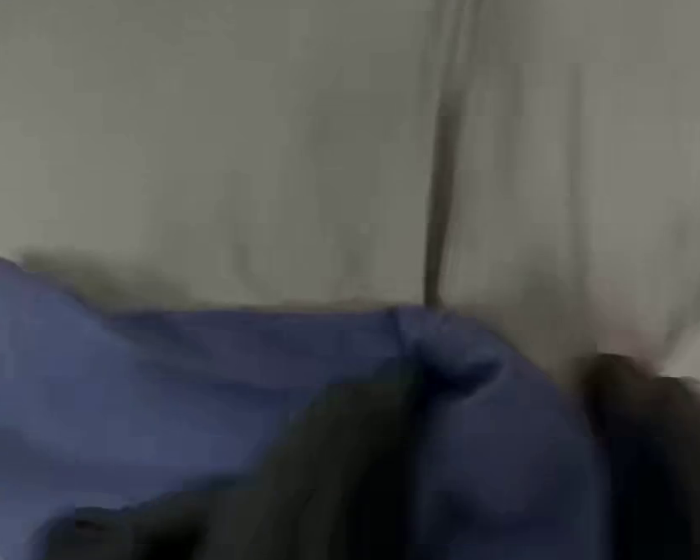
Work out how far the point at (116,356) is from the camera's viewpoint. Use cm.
13.9 cm
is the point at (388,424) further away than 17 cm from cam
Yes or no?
no
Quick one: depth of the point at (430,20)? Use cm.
12.4 cm
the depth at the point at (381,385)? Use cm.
9.9 cm
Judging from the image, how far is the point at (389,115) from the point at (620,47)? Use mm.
67 mm
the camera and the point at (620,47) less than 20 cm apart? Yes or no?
yes
